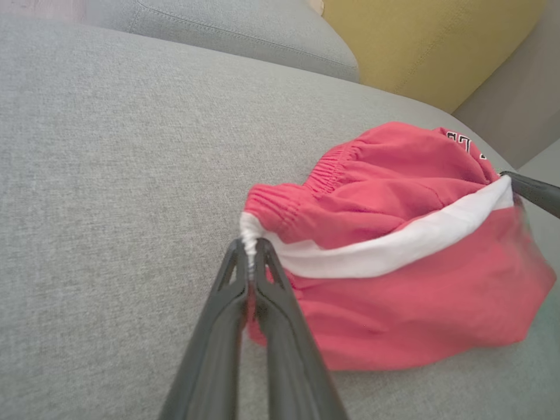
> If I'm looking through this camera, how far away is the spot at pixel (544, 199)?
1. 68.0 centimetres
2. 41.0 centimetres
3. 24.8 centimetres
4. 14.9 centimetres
3. 24.8 centimetres
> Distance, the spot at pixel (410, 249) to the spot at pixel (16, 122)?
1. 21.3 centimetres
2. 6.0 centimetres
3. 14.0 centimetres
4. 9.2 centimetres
1. 21.3 centimetres
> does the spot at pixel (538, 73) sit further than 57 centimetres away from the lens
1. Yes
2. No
1. Yes
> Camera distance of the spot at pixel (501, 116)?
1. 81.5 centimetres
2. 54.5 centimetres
1. 81.5 centimetres
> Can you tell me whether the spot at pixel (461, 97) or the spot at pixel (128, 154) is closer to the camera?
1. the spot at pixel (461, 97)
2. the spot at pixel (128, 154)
2. the spot at pixel (128, 154)
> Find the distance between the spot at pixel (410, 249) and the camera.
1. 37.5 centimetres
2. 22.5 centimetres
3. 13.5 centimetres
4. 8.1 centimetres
3. 13.5 centimetres
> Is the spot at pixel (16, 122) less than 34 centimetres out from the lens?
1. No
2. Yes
2. Yes
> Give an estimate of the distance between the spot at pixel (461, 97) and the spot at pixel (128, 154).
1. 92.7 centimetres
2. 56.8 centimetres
1. 92.7 centimetres
